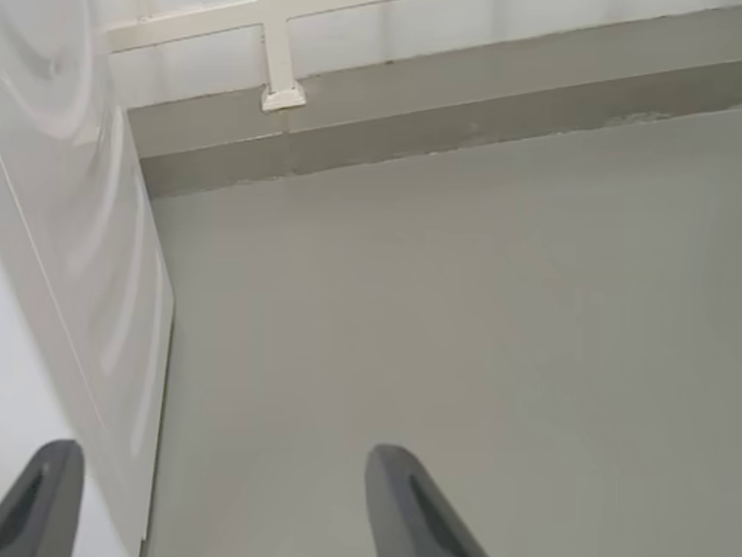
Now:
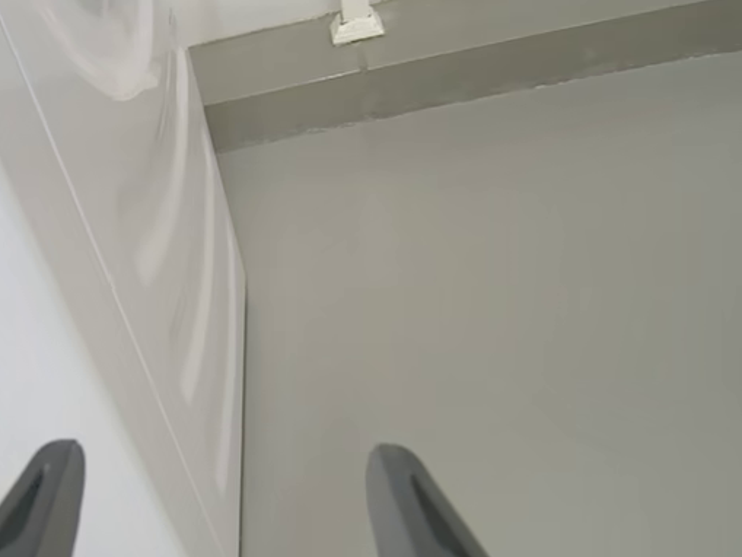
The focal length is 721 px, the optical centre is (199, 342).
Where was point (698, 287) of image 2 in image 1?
[538, 317]
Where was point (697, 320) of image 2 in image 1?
[532, 342]
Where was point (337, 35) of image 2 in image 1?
[266, 103]
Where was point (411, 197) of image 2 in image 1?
[321, 239]
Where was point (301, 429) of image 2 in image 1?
[209, 421]
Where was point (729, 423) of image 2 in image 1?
[544, 420]
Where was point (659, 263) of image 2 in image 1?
[510, 297]
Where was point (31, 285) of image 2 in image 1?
out of view
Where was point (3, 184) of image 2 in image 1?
out of view
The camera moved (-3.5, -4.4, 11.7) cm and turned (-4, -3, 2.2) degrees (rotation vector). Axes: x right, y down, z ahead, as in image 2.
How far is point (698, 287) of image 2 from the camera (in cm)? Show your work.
Same point in image 1: (538, 317)
Lens distortion: too large to triangulate
Estimated depth ≈ 58.9 cm
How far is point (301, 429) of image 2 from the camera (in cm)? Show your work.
Same point in image 1: (209, 421)
Lens distortion: small
Corrected for the turn = (209, 421) rotated by (4, 3, -2.2) degrees = (249, 369)
Shift in y = 369 - 429 = -60 px
Pixels from centre = 369 - 342 = 27 px
Depth = (focal length * move down - pixels from centre * move ahead) / shift = (721 * (-4.4) - 27 * 11.7) / (-60) = (-3172.4 - 315.9) / (-60) = -3488.3 / (-60) = 58.1 cm
